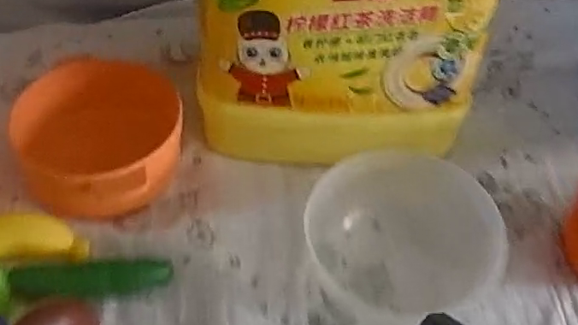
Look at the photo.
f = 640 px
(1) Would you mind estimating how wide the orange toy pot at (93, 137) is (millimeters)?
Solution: 94 millimetres
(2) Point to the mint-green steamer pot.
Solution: no mint-green steamer pot visible
